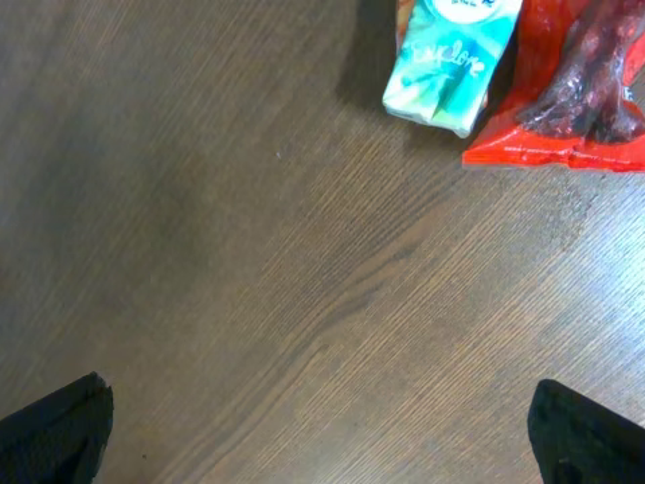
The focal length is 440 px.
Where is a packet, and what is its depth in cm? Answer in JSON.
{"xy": [458, 28], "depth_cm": 23.2}
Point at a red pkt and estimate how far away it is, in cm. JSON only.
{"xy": [569, 120], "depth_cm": 22.2}
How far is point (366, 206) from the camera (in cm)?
30.3
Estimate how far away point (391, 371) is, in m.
0.312
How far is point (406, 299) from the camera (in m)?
0.304
